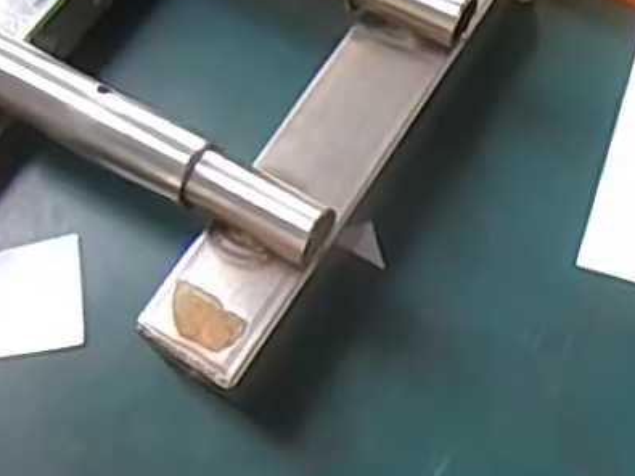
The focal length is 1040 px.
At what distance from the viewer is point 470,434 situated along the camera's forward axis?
321 millimetres

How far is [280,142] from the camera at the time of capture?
0.346 m

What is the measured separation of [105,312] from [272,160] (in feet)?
0.250

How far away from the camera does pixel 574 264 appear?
339mm

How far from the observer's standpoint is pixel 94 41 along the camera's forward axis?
0.405m

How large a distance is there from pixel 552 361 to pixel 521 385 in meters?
0.012

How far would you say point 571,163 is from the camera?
1.163ft

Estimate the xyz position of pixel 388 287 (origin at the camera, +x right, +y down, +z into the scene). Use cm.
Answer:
(2.3, 1.6, 34.2)

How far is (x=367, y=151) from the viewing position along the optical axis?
13.32 inches

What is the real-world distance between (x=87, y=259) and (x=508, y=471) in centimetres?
15.7

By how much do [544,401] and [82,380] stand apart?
0.484 feet

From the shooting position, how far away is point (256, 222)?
1.054 feet

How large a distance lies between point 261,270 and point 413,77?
8.4 cm

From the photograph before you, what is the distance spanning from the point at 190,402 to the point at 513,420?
0.332ft

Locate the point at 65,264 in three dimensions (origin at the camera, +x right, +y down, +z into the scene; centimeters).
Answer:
(-8.6, 0.9, 36.5)

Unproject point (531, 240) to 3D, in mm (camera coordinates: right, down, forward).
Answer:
(71, 1, 343)

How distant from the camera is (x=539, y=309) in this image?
334 mm

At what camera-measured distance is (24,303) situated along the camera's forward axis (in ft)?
1.173
